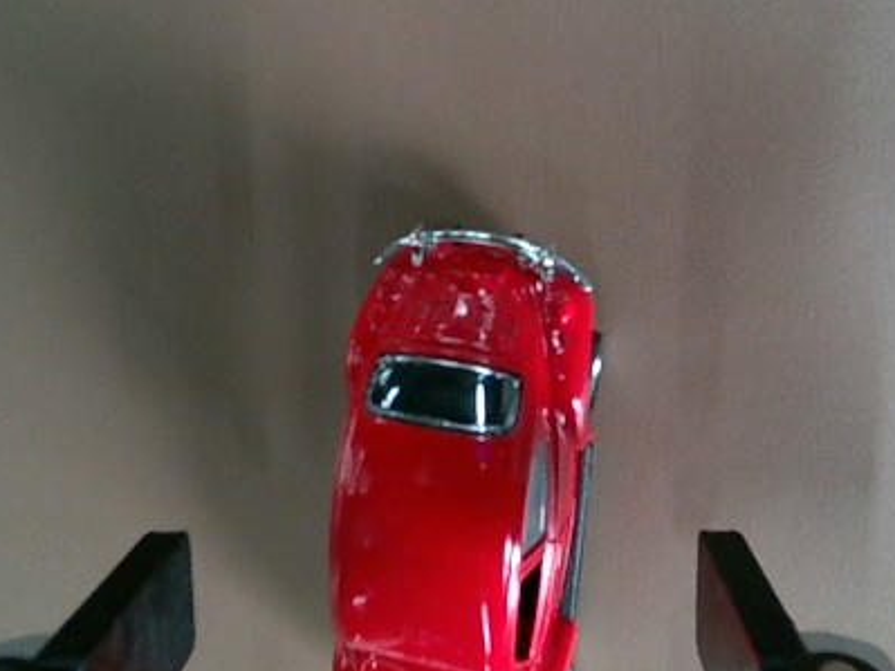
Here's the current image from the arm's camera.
Along the gripper's own axes, the toy at (476, 351) is offset from the fingertips by 1 centimetre to the right, 4 centimetres up and 2 centimetres back.
